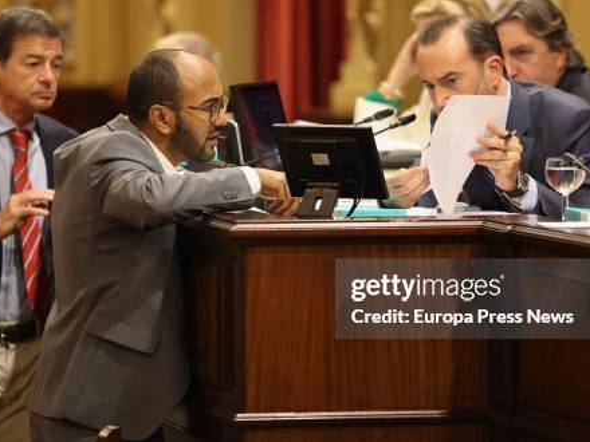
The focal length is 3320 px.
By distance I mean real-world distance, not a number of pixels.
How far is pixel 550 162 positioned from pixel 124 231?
930mm

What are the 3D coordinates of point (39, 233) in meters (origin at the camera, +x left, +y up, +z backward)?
(0.65, -0.03, -8.42)

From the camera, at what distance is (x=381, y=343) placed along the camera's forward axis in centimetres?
693

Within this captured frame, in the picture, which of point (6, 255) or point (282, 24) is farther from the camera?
point (282, 24)

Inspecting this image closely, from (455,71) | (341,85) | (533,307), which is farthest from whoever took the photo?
(341,85)

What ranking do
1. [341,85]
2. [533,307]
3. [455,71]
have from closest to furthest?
[533,307] < [455,71] < [341,85]

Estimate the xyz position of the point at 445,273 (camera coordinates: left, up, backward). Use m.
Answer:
(-0.31, -0.11, -6.92)

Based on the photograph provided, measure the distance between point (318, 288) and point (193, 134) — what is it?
64 centimetres

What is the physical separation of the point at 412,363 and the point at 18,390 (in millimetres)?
1733

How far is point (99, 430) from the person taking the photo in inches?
281

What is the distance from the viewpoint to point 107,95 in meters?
20.9

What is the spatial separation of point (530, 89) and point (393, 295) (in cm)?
185

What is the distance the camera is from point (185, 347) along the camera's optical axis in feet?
24.2

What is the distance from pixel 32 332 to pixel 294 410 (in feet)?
5.44

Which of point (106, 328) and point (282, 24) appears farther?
point (282, 24)

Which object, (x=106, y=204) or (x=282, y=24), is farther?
(x=282, y=24)

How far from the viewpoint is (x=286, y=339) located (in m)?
6.87

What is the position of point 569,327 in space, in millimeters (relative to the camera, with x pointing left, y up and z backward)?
(-541, -210, -6554)

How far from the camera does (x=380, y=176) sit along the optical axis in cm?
702

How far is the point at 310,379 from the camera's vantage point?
6.91 meters

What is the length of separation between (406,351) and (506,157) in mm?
642

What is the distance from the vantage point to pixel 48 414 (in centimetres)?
724

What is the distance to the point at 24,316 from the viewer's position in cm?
840
